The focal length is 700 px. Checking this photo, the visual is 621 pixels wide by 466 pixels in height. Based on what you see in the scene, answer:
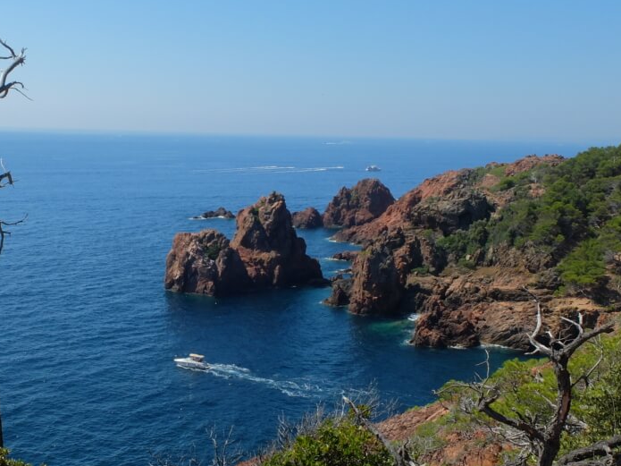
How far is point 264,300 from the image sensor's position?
7116cm

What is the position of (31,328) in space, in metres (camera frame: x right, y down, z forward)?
(-22.25, 7.63, 53.49)

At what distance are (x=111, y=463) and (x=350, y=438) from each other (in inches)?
977

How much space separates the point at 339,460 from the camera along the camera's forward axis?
1370 centimetres

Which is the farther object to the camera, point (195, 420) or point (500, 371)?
point (195, 420)

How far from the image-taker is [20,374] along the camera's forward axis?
146ft

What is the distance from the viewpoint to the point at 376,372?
5151 centimetres

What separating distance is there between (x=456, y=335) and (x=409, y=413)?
66.7 feet

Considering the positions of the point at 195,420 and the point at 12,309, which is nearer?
the point at 195,420

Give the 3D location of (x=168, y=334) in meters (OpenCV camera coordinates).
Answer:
(-11.89, 8.55, 57.40)

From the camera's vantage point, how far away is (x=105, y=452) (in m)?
35.9

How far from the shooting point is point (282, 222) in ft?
261

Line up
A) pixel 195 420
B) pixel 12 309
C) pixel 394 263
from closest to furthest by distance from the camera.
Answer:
pixel 195 420
pixel 12 309
pixel 394 263

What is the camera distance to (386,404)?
45168 millimetres

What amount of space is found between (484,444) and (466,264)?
4638cm

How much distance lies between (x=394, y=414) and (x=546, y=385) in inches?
789

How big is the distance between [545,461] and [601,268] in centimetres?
5564

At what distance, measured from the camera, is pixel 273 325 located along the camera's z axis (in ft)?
206

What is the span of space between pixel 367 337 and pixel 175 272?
899 inches

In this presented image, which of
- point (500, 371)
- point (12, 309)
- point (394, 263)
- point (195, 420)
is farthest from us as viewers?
point (394, 263)

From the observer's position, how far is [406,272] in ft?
232

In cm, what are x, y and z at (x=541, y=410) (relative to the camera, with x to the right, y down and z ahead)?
(664, 515, 2108)

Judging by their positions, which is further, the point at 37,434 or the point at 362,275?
the point at 362,275
